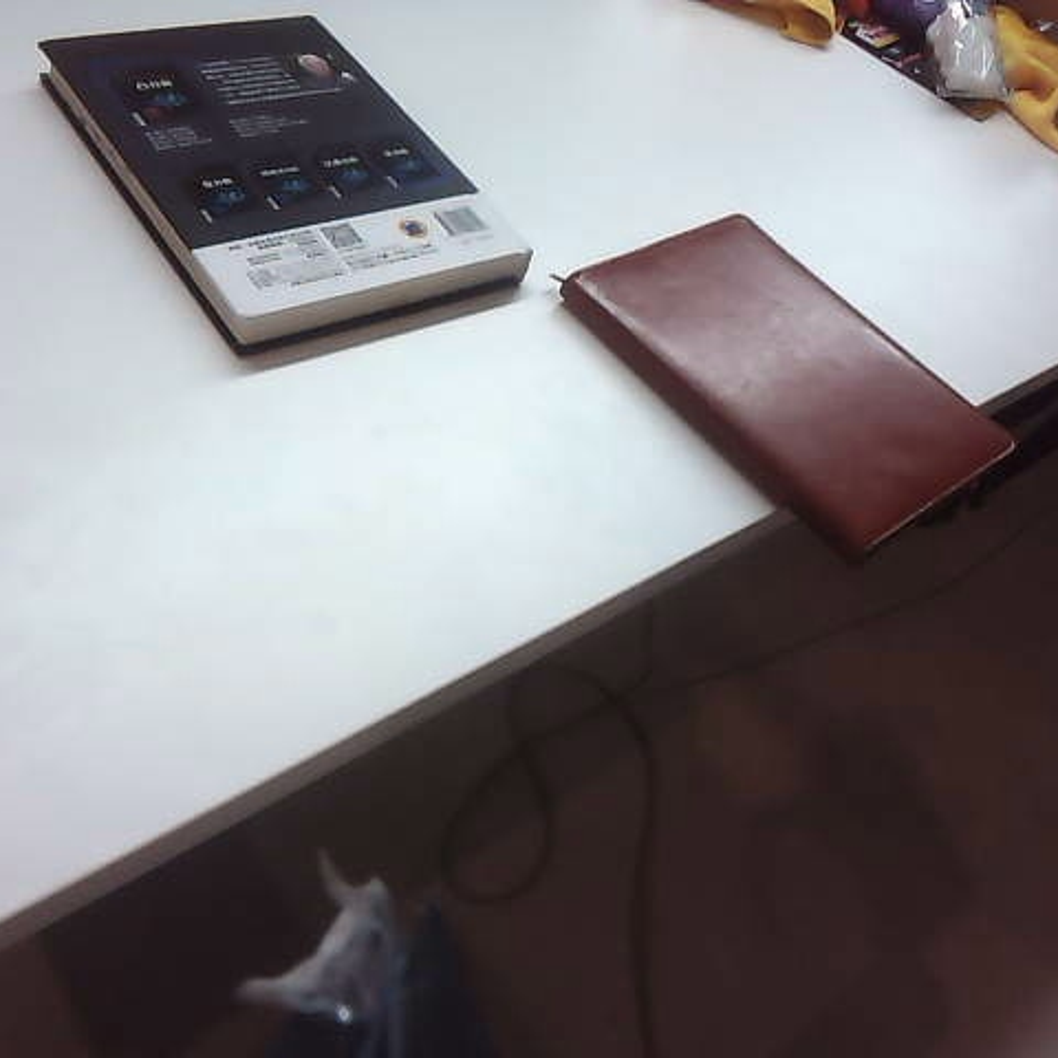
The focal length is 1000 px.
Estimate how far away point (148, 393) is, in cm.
45.2
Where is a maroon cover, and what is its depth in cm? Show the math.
Position in the image: (845, 430)
Edge pixels: (631, 252), (934, 502)
Size in the image = √((934 - 631)² + (502 - 252)²) = 393 px
Real size ≈ 21.5 cm
Depth = focal length · real size / size in the image = 1000 · 21.5 / 393 = 54.7 cm
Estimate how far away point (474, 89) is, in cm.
68.7
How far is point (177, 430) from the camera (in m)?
0.443
